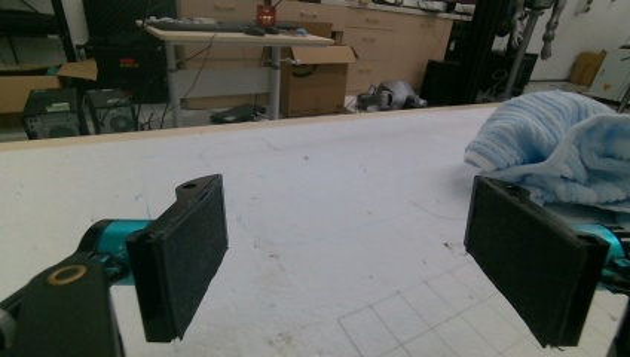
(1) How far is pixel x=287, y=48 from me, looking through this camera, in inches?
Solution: about 89.1 in
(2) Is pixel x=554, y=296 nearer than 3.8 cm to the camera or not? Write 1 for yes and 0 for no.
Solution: 0
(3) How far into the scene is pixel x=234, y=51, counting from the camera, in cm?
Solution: about 209.0 cm
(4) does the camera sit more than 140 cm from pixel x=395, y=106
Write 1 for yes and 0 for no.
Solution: 1
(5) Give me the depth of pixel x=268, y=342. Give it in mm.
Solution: about 143 mm
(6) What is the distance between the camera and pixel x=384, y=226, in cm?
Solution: about 22.8 cm
